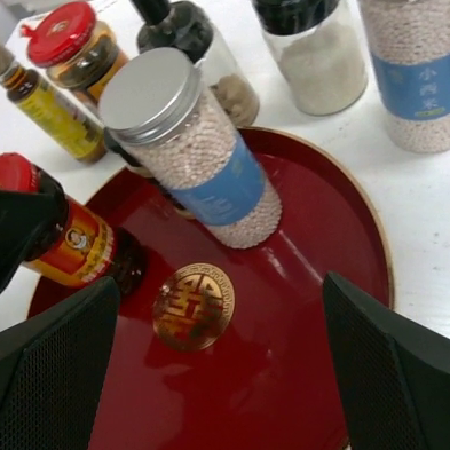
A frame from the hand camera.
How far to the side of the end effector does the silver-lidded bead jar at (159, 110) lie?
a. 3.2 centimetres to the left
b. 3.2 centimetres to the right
a
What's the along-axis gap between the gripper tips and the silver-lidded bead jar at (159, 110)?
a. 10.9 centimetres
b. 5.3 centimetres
a
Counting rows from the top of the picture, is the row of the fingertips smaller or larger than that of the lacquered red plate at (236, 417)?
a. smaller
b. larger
a
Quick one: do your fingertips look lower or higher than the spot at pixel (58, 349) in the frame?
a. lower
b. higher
b
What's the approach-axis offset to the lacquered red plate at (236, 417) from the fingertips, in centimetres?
1.2 centimetres
